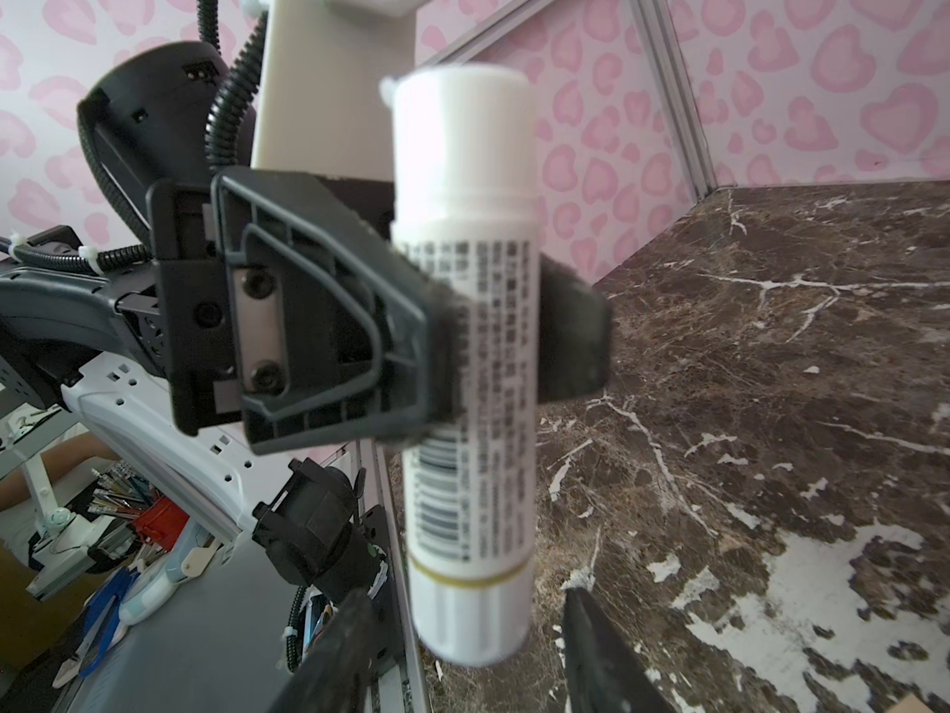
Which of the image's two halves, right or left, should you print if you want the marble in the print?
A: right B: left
A
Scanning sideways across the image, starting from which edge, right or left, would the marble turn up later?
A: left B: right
A
